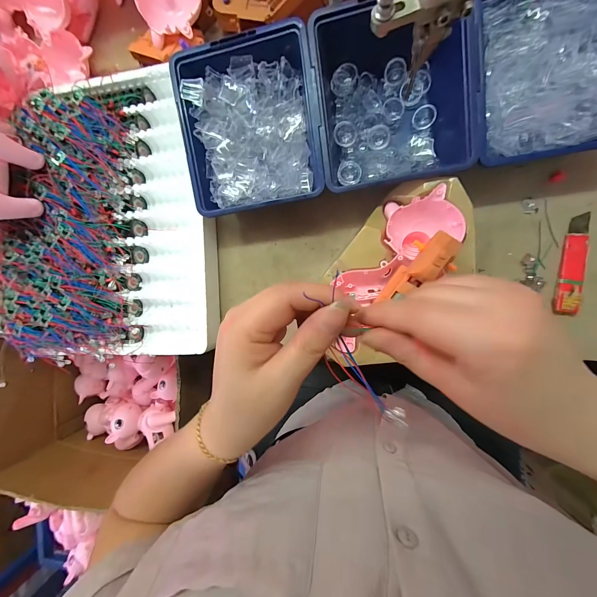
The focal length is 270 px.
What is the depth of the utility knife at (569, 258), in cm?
28.9
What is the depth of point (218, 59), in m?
0.272
